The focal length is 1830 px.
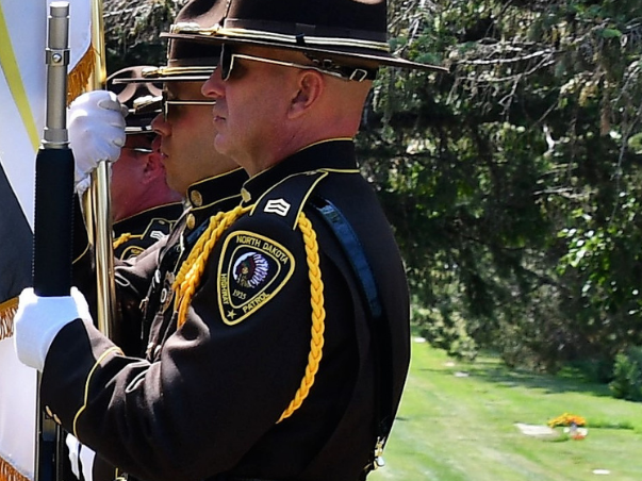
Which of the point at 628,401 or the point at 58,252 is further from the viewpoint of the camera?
the point at 628,401

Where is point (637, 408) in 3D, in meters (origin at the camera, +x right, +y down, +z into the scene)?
(7.78, 4.19, 47.00)

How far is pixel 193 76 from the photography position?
160 inches

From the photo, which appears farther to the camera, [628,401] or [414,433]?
[628,401]

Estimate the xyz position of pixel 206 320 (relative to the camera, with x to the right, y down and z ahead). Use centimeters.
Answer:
(-20, 14, 316)

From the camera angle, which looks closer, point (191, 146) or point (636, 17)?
point (191, 146)

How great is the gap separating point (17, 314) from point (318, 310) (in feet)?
1.89

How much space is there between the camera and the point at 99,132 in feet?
13.2

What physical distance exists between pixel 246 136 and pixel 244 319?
0.48 meters

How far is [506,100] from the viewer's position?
29.4ft

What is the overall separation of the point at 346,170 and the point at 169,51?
0.93 m

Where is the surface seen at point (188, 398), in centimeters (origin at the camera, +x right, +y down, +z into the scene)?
(-22, 26, 305)

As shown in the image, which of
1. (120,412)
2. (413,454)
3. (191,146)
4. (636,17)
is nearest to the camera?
(120,412)

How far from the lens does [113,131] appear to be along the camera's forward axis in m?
4.05

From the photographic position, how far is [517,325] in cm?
2622

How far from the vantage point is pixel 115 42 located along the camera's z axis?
11.5 meters

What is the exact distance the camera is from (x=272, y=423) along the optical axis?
3145 millimetres

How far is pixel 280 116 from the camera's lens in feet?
11.3

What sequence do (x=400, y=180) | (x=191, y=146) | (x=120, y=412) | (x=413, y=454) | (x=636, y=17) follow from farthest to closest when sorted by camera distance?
(x=413, y=454)
(x=400, y=180)
(x=636, y=17)
(x=191, y=146)
(x=120, y=412)

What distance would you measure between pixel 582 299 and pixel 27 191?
2200 centimetres

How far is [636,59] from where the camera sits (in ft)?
24.6

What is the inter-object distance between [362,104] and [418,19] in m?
4.91

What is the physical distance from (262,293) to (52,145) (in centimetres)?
62
